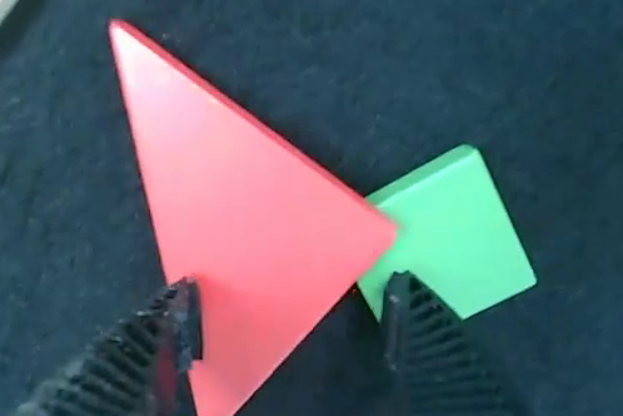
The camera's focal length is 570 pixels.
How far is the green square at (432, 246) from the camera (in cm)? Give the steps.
Physical size ≈ 3.5 cm
Endpoints: (358, 282), (505, 211)
Size in the image = √((505 − 358)² + (282 − 211)²) = 163 px
Depth = focal length × physical size ÷ size in the image = 570 × 3.5 ÷ 163 = 12.2 cm
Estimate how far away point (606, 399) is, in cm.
14.9
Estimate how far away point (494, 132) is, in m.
0.124
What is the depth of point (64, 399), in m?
0.092
